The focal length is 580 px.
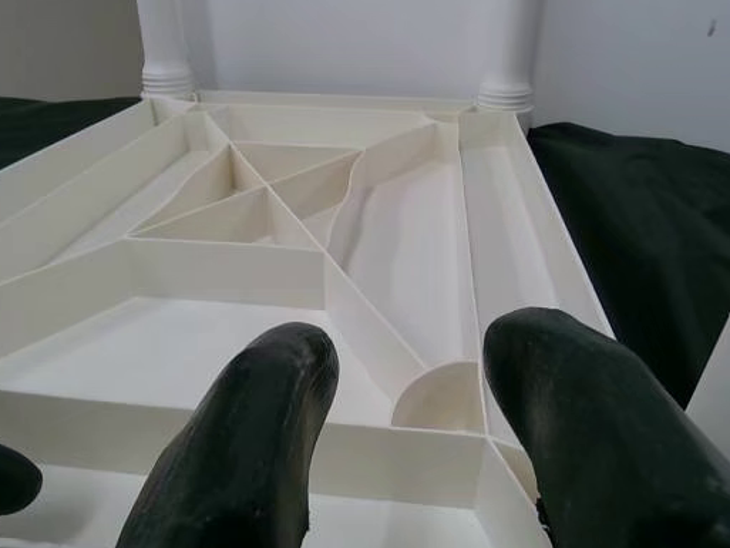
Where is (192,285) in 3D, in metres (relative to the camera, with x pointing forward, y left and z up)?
(0.268, 0.081, -0.006)

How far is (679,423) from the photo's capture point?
0.06 meters

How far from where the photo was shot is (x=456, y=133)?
508mm

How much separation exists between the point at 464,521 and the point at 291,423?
4.54 inches

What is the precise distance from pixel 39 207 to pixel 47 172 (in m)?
0.07

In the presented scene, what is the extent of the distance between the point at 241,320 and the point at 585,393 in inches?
7.94

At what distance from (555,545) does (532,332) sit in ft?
0.10

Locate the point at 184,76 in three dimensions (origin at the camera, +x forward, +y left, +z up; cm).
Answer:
(56.6, 17.8, 19.5)

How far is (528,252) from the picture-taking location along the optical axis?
1.010 ft

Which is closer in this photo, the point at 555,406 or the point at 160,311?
the point at 555,406

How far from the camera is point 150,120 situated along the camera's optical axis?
1.736ft

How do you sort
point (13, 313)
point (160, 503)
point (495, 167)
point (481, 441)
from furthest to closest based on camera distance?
point (495, 167)
point (13, 313)
point (481, 441)
point (160, 503)

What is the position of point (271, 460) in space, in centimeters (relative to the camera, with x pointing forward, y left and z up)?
(6.4, 1.1, -2.1)

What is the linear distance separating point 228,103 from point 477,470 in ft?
1.66

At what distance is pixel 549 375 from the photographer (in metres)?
0.08

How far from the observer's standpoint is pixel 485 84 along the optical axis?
1.721ft

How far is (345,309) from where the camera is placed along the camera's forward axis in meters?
0.25

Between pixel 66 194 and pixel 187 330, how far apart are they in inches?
5.50

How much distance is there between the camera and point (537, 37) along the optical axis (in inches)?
19.83

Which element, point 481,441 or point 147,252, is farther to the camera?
point 147,252

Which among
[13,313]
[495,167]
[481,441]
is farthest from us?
[495,167]

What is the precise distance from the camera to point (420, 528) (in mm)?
164
